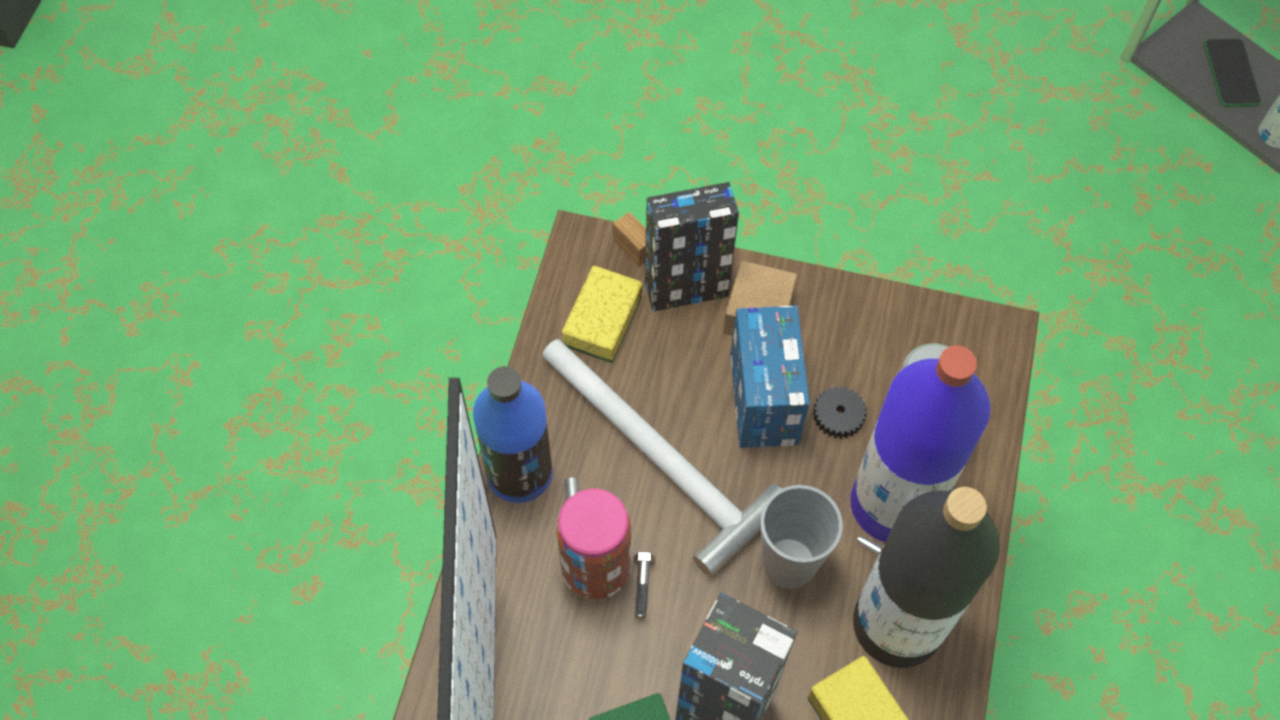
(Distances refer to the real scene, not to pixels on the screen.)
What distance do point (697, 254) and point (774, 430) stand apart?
7.66 inches

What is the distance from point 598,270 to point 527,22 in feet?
3.891

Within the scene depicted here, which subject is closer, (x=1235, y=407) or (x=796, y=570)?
(x=796, y=570)

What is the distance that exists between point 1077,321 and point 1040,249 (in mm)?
143

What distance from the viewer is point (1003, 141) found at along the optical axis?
245.5cm

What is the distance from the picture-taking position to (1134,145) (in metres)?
2.454

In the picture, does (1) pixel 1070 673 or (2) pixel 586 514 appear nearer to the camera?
(2) pixel 586 514

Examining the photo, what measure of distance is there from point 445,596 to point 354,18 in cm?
184.6

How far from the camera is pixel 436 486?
7.061ft

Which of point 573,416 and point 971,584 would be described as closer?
point 971,584

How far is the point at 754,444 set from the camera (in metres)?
1.448

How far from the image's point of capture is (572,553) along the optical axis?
128.3 cm

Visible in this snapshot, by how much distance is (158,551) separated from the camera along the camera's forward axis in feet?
6.893

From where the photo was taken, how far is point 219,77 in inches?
98.58

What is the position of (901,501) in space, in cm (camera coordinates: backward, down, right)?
(-131.3, 13.1, 24.2)

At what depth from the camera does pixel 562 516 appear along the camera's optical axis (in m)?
1.280

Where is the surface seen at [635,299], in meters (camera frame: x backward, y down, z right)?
(-1.500, -0.064, -0.005)
